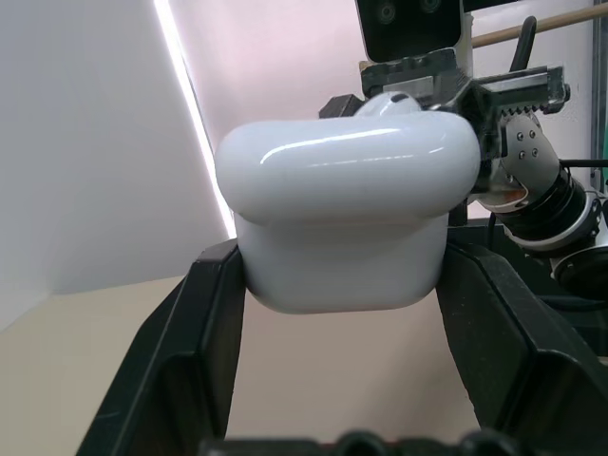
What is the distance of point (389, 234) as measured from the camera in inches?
3.28

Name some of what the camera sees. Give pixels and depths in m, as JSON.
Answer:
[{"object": "case", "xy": [347, 218], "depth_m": 0.072}]

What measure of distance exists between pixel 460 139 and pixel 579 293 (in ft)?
1.01

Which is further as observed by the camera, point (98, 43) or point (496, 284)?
point (98, 43)

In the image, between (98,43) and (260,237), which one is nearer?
(260,237)

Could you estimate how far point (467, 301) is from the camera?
7.8cm

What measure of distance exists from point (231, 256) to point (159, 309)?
0.072 feet

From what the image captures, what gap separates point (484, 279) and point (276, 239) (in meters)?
0.04

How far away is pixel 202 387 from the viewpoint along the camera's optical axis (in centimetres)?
6.3

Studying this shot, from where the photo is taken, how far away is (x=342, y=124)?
2.77 inches

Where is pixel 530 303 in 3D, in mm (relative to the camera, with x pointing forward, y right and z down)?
(65, 39, 13)

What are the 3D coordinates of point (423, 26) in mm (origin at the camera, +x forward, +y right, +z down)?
(150, 48, -83)

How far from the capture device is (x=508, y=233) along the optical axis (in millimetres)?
300

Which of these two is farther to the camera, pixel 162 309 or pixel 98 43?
pixel 98 43

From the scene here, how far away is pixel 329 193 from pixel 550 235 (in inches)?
10.79

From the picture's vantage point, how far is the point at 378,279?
8.9 centimetres

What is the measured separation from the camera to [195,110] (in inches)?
39.45

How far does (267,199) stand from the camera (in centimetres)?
6.9
